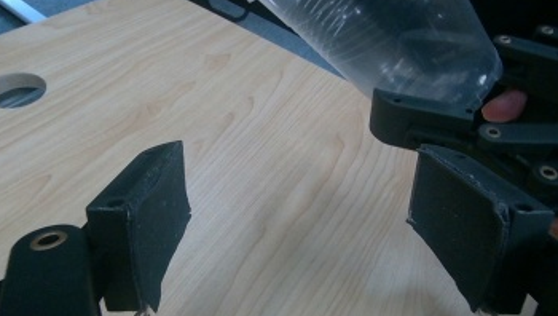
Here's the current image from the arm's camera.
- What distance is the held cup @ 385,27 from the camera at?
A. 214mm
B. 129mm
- B.
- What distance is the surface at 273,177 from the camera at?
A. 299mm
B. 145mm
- A.
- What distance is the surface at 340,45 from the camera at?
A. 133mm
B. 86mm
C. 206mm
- A.
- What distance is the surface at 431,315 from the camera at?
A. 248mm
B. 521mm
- A.
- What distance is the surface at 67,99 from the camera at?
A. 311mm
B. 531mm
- A.
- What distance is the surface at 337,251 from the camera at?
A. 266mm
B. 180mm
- A.
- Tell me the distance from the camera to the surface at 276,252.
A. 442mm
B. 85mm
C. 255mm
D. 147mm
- C.
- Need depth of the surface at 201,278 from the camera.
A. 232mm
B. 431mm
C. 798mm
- A.
